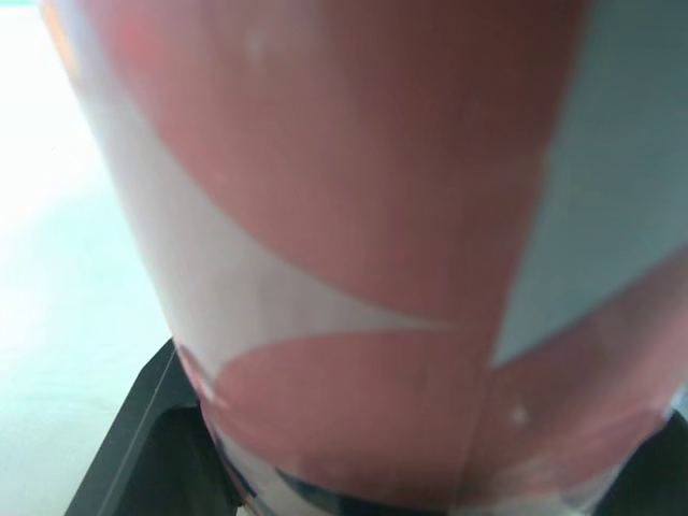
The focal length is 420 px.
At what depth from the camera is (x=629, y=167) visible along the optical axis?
0.06 m

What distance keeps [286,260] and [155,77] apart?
3.6cm

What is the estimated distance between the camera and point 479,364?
61mm

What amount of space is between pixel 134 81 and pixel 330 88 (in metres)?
0.04

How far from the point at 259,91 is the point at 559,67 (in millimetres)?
37

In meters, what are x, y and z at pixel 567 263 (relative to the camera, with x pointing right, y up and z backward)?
(0.035, -0.001, -0.067)

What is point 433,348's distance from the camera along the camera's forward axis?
0.06m

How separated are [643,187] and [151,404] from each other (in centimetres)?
7.9

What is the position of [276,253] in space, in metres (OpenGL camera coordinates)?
(-0.010, 0.001, -0.063)

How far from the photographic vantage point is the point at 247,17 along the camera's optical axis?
0.05m

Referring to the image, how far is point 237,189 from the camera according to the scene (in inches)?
2.47

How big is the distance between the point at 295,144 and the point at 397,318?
28 mm

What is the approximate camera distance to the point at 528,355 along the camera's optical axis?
0.06m

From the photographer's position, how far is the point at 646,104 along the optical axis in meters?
0.06

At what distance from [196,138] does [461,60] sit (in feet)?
0.13

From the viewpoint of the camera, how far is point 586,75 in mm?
52

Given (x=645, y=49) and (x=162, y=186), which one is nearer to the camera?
(x=645, y=49)

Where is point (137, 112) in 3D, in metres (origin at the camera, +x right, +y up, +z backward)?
(-0.037, 0.026, -0.075)

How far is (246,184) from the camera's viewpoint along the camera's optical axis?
62 mm
